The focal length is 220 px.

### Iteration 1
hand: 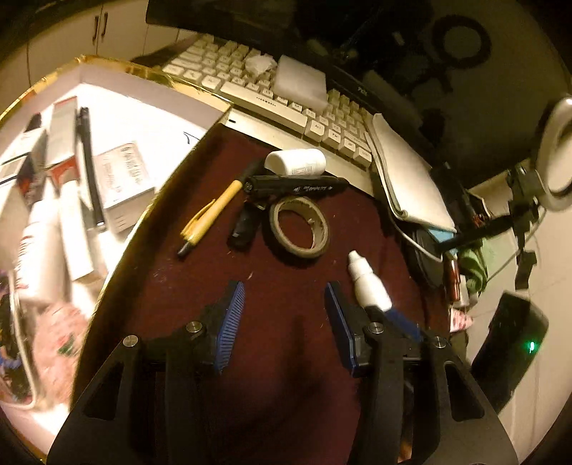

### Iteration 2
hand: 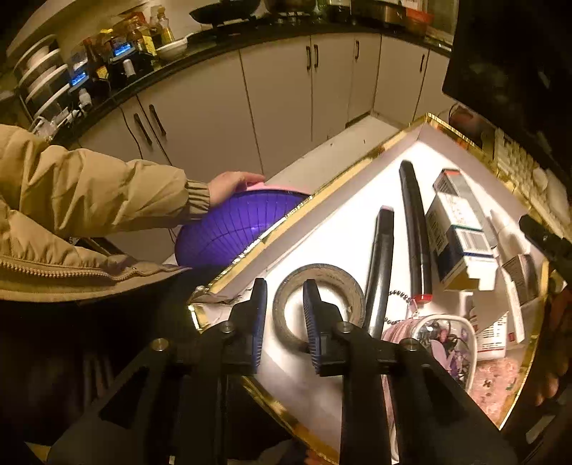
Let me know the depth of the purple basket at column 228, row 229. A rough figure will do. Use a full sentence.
Seen from the camera, the purple basket at column 228, row 229 lies at a depth of 39 centimetres.
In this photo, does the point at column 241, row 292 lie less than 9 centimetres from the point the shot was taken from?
No.
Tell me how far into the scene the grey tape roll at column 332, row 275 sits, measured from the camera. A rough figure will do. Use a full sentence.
Measured from the camera, the grey tape roll at column 332, row 275 is 14 centimetres away.
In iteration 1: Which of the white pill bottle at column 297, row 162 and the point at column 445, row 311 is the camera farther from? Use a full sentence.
Of the white pill bottle at column 297, row 162 and the point at column 445, row 311, the one with the larger depth is the point at column 445, row 311.
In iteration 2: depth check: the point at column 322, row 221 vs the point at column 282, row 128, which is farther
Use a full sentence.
Depth comparison of the point at column 322, row 221 and the point at column 282, row 128: the farther is the point at column 282, row 128.
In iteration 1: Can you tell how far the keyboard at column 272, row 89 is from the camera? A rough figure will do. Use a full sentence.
Along the camera's viewing axis, the keyboard at column 272, row 89 is 22 centimetres out.
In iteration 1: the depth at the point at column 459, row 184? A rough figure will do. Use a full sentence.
The distance from the camera to the point at column 459, row 184 is 28 centimetres.
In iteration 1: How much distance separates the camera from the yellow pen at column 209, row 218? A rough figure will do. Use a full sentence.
As far as I can tell, the yellow pen at column 209, row 218 is 15 centimetres from the camera.
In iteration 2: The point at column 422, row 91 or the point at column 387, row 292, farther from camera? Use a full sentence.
For the point at column 422, row 91 versus the point at column 387, row 292, the deeper object is the point at column 422, row 91.
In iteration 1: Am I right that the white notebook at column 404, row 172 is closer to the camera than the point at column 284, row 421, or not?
No.
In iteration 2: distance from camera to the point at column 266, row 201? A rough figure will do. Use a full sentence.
From where the picture was taken, the point at column 266, row 201 is about 38 centimetres away.
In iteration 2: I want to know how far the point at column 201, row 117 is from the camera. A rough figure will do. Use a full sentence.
Measured from the camera, the point at column 201, row 117 is 65 centimetres away.
